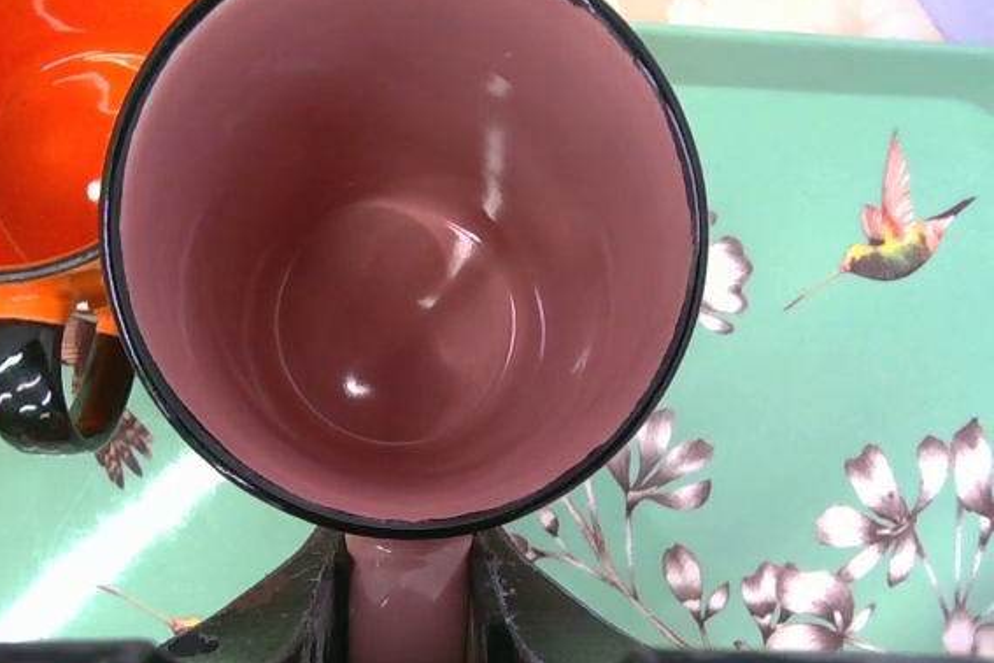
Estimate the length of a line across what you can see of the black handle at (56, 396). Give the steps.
Physical size ≈ 2.7 cm
Endpoints: (56, 325), (56, 453)
Apparent size = 453 − 325 = 128 px
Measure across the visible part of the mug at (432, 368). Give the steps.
Physical size ≈ 7.4 cm
Endpoints: (135, 368), (675, 368)
Apparent size = 675 − 135 = 540 px
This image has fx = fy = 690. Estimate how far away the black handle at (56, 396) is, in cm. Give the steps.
Distance = focal length × physical size / apparent size = 690 × 2.7 / 128 = 14.6 cm
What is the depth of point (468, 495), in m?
0.106
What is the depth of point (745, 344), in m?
0.236
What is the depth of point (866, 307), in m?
0.242
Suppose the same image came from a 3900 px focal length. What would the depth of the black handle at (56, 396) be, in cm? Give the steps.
Distance = focal length × physical size / apparent size = 3900 × 2.7 / 128 = 82.3 cm
